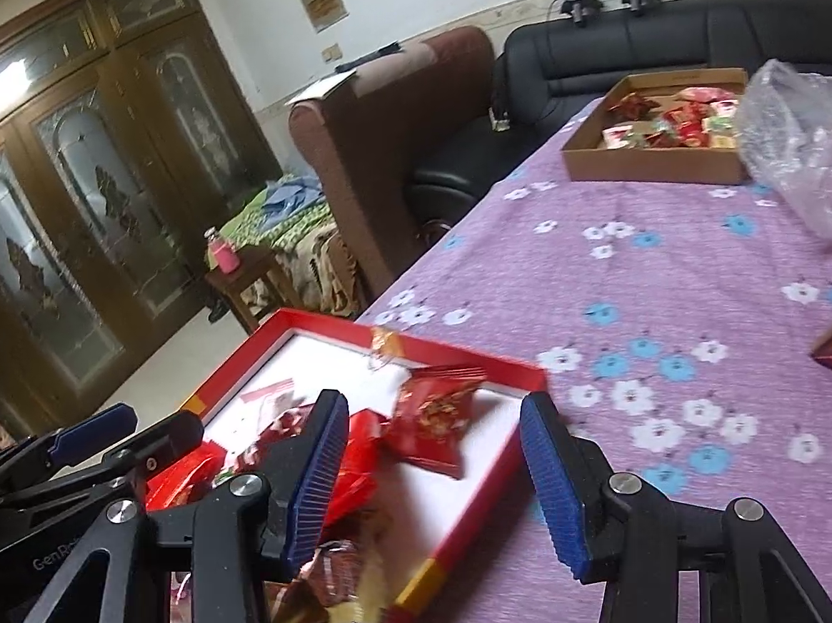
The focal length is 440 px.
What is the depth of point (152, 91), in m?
2.378
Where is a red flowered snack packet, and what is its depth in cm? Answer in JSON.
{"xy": [429, 421], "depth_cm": 22.2}
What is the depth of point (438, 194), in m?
1.378
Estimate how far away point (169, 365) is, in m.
2.272
